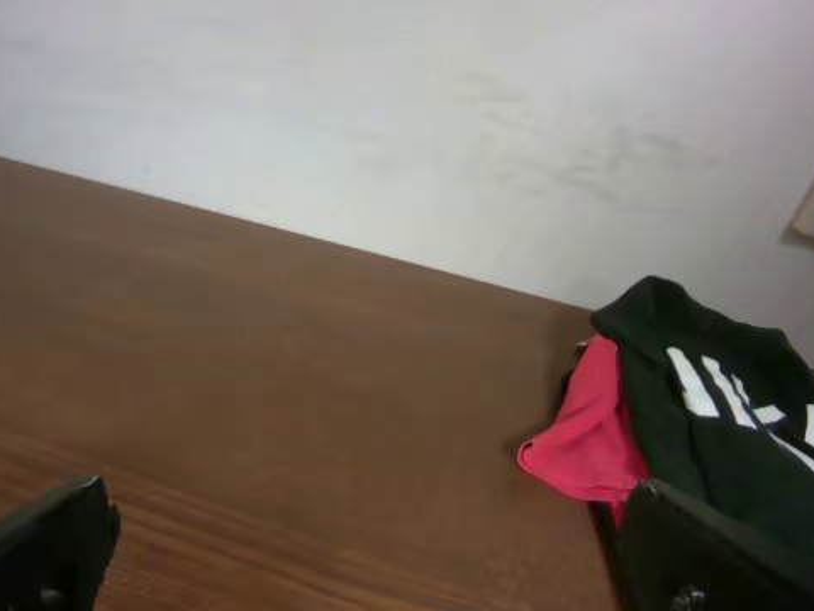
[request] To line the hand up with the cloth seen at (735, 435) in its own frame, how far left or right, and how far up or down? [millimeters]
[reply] Right: 244 millimeters, down: 160 millimeters.
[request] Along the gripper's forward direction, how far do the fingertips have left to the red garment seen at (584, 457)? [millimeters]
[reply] 222 millimeters.
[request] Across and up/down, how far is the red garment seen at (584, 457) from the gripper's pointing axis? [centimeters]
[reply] Right: 14.5 centimeters, down: 17.5 centimeters.
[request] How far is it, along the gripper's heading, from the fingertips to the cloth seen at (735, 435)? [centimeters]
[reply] 22.5 centimeters.
